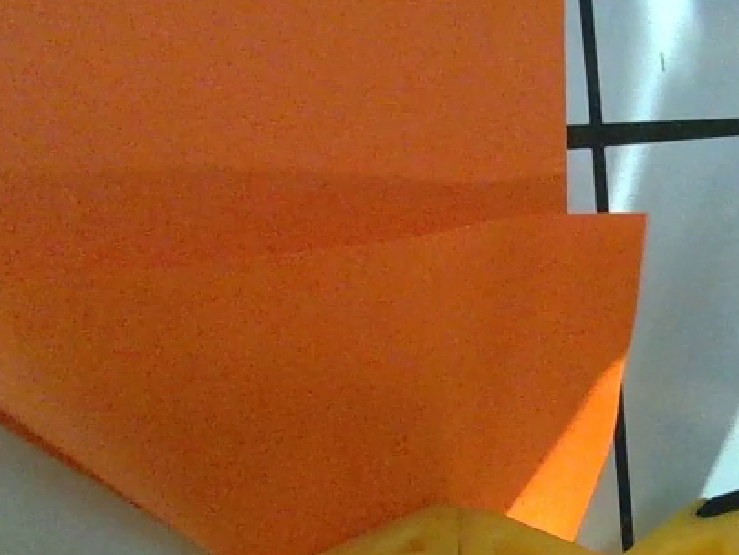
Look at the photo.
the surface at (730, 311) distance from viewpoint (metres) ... 0.156
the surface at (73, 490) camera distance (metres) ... 0.069
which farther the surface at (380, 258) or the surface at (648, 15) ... surface at (648, 15)
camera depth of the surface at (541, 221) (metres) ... 0.101
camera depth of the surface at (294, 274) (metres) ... 0.078
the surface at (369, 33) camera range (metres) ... 0.088
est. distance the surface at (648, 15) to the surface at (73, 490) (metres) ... 0.122
